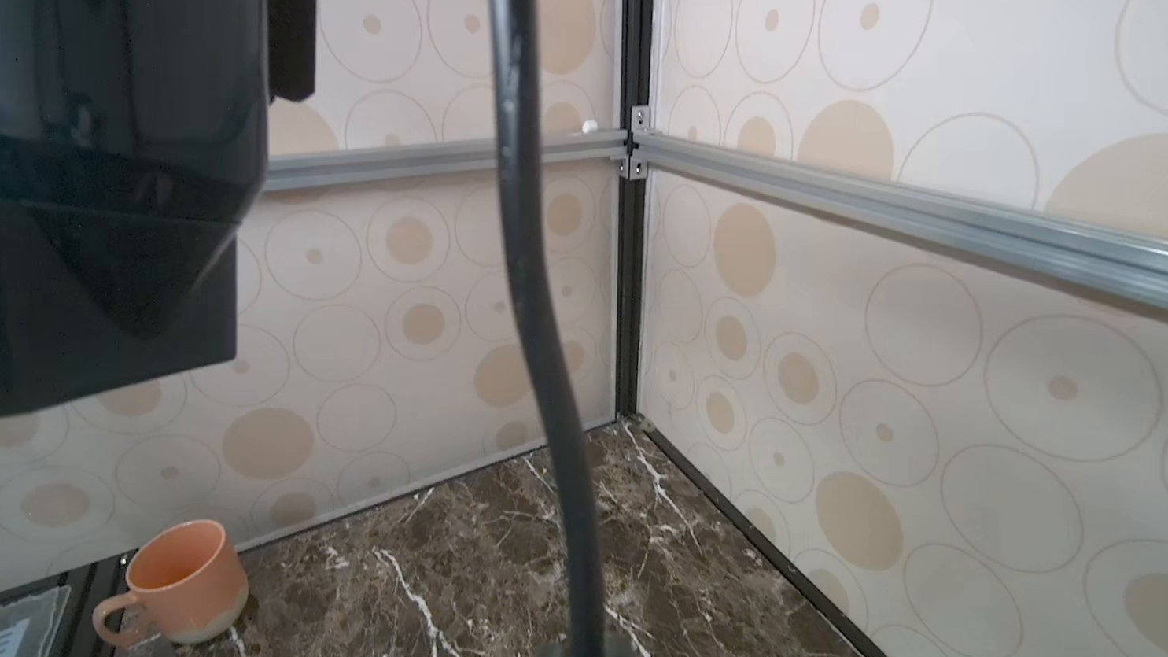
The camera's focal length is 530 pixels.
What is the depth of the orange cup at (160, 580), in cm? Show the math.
True span ≈ 10.8 cm
Edges: (144, 546), (190, 642)
Apparent span = sqrt((190 - 144)^2 + (642 - 546)^2) = 106 px
Distance from the camera = focal length * true span / apparent span = 530 * 10.8 / 106 = 54.0 cm
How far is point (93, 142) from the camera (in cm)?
9.4
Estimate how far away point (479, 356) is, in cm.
80.3
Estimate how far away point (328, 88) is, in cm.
58.3
